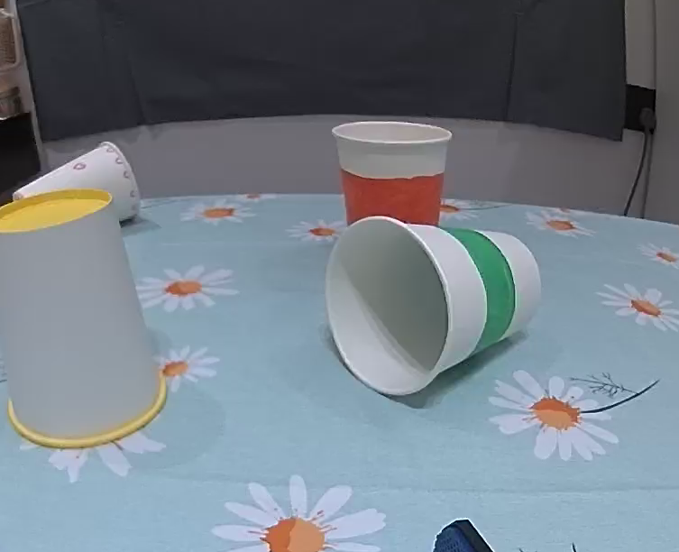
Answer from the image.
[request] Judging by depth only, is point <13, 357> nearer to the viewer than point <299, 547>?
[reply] no
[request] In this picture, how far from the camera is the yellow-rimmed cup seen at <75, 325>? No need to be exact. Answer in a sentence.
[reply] The distance from the camera to the yellow-rimmed cup seen at <75, 325> is 188 mm.
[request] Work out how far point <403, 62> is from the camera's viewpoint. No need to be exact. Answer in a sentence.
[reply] From where the picture was taken, point <403, 62> is about 948 mm away.
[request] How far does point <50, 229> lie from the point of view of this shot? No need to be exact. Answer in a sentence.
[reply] Point <50, 229> sits 175 mm from the camera.
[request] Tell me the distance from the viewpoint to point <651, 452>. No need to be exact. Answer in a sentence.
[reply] From the lens, point <651, 452> is about 207 mm away.
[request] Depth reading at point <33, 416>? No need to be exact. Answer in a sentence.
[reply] Point <33, 416> lies at roughly 196 mm from the camera.
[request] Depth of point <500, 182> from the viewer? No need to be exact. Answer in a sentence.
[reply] The picture puts point <500, 182> at a depth of 1029 mm.
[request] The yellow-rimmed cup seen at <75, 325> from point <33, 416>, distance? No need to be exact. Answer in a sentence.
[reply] Taking depth into account, the yellow-rimmed cup seen at <75, 325> and point <33, 416> are 47 mm apart.
